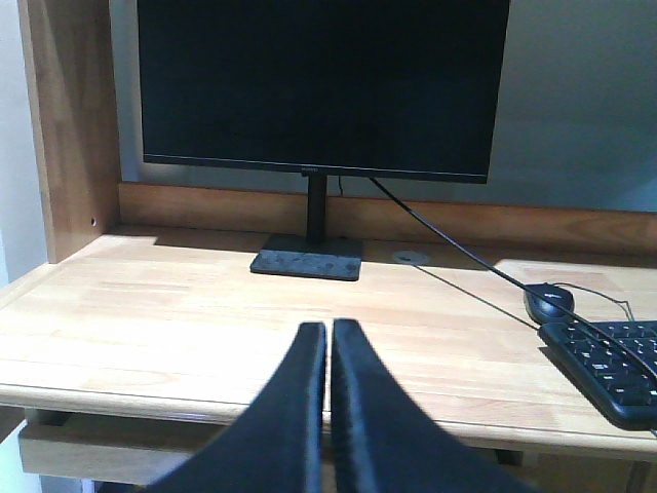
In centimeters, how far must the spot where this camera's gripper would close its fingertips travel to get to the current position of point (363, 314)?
56.3

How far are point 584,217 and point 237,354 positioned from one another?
27.09 inches

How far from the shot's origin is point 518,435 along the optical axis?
47.6 cm

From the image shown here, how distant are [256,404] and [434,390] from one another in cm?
48.0

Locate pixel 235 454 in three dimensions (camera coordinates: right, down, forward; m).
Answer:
(-0.013, 0.029, 0.067)

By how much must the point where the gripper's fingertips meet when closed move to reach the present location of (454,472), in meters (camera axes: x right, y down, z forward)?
(0.015, -0.001, -0.059)

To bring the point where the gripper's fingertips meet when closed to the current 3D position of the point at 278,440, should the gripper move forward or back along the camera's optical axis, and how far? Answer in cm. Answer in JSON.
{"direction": "back", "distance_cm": 5.0}

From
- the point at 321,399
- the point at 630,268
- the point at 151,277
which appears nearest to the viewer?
the point at 321,399

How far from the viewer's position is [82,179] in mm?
828

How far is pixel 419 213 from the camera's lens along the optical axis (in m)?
0.941

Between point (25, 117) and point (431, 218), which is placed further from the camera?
point (431, 218)

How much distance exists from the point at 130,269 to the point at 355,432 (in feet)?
2.506

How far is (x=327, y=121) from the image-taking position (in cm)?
77.3

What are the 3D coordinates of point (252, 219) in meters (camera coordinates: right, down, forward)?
(-0.152, -0.020, 0.960)

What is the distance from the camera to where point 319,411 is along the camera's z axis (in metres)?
0.083

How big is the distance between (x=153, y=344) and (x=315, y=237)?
1.260ft

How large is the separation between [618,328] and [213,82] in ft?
2.080

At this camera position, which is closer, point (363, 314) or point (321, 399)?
point (321, 399)

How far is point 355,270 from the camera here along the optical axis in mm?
800

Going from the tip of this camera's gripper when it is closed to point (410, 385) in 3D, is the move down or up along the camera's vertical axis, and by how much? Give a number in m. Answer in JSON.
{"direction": "down", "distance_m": 0.134}

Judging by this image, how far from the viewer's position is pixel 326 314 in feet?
2.198

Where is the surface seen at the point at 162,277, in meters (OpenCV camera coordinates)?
(-0.251, 0.071, 0.751)

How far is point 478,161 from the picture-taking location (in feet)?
2.529

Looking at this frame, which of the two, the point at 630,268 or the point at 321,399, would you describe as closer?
the point at 321,399

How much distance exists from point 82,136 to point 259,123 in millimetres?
293

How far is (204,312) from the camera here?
2.160ft

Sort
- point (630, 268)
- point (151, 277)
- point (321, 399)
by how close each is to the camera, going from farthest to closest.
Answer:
point (630, 268) > point (151, 277) > point (321, 399)
